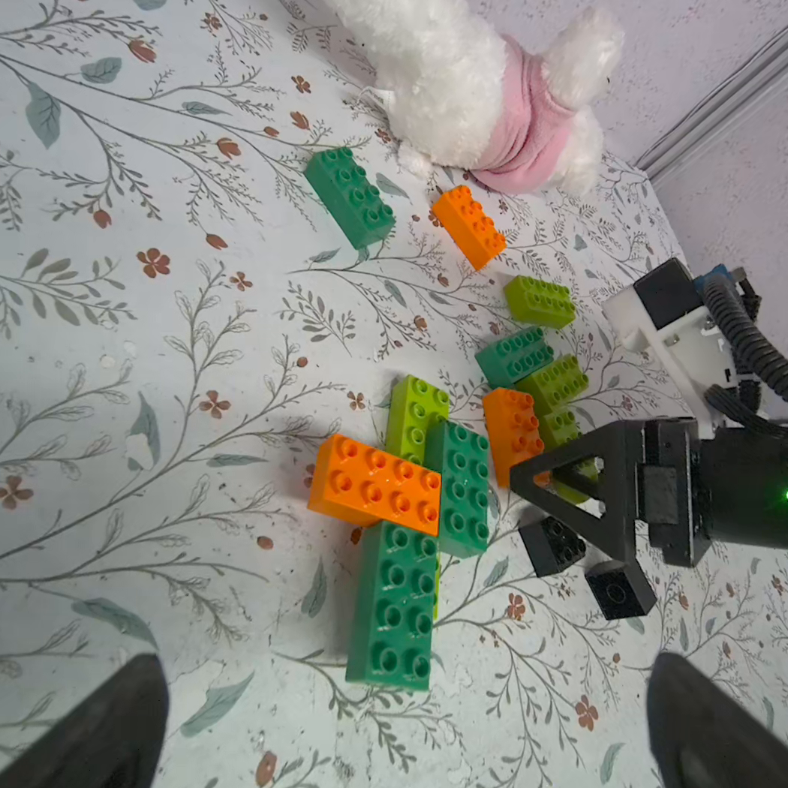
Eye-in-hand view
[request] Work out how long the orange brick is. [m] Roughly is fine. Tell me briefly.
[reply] It's about 0.07 metres long.
